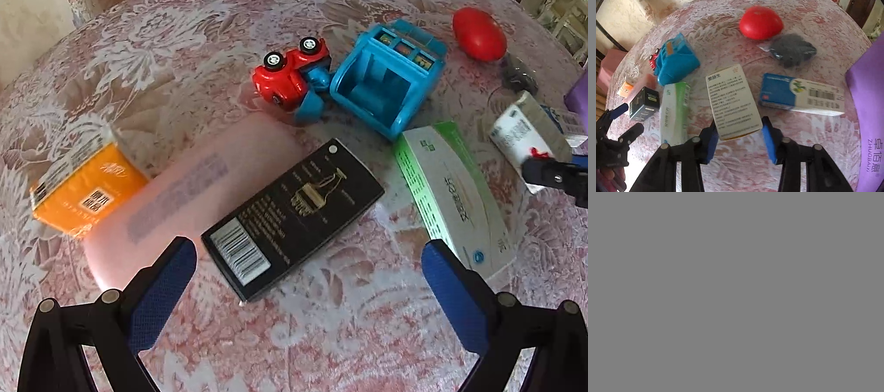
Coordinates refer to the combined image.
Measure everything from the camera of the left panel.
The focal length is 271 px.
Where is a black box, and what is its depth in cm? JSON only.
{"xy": [295, 210], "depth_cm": 11.9}
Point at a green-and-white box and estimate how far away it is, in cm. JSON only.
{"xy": [458, 197], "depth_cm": 14.1}
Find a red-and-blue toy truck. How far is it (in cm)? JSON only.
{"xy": [348, 74], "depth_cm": 16.3}
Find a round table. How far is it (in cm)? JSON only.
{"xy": [313, 363], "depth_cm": 11.4}
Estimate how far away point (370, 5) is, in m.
0.265
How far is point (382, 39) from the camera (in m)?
0.157
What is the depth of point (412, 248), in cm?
14.4
